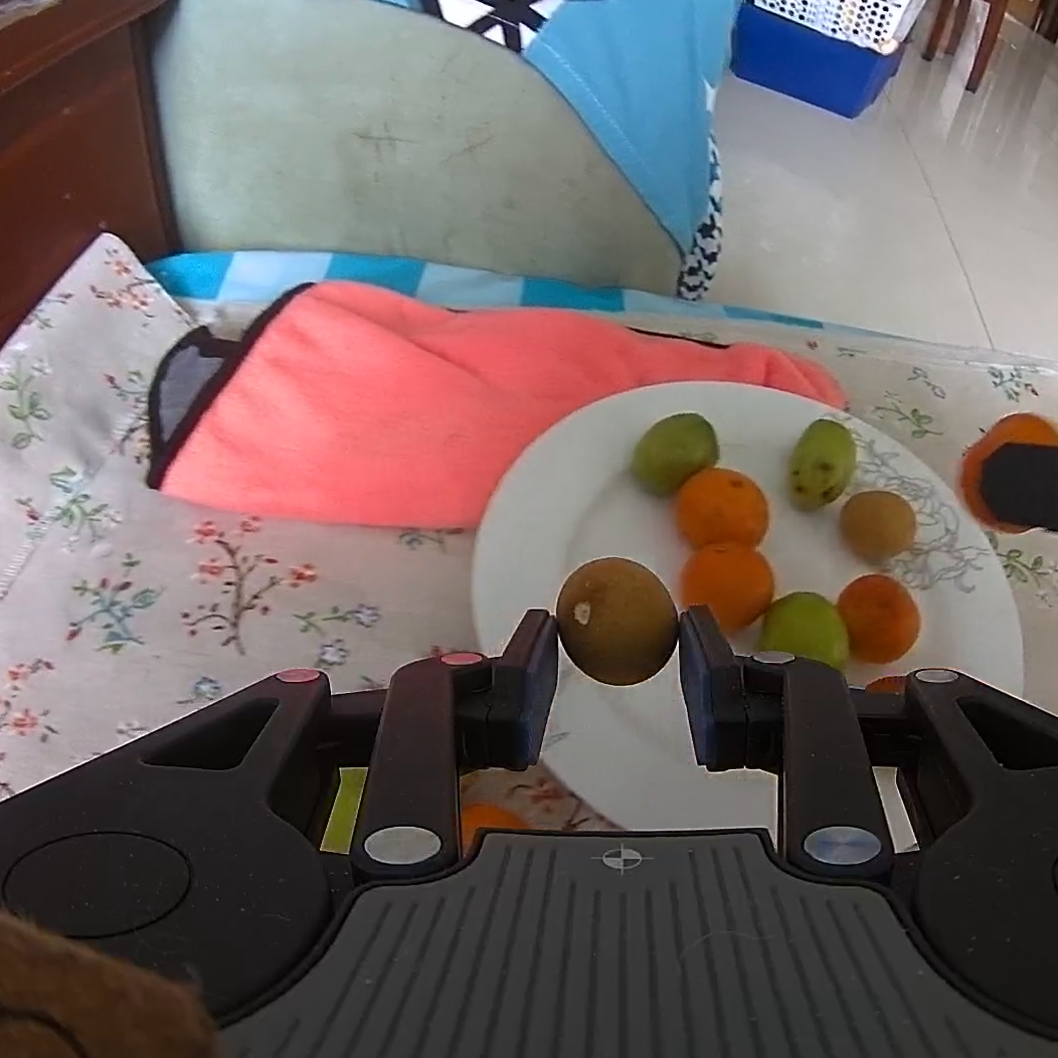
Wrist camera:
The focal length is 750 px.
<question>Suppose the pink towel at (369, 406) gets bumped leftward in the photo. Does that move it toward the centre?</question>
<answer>no</answer>
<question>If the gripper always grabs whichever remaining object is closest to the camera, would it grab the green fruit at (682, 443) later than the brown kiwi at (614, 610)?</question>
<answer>yes</answer>
